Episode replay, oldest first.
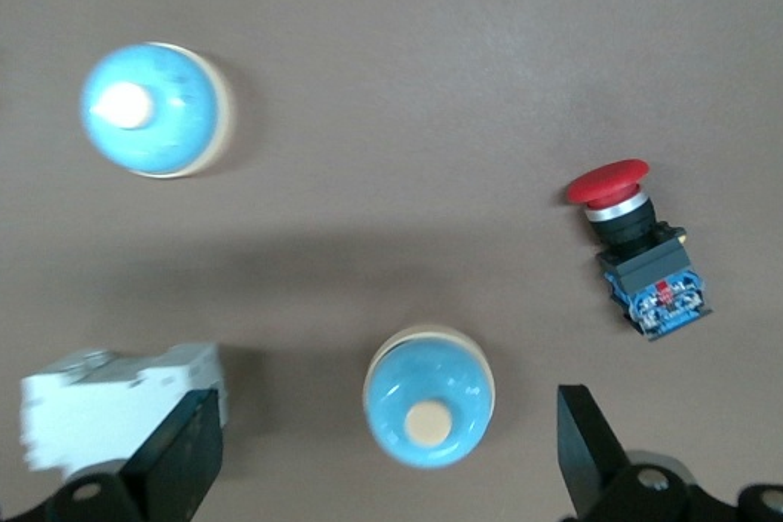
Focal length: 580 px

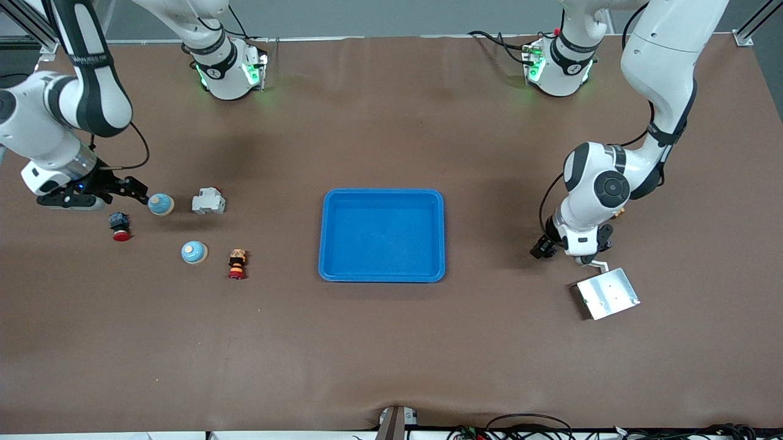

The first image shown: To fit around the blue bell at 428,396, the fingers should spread 6.1 cm.
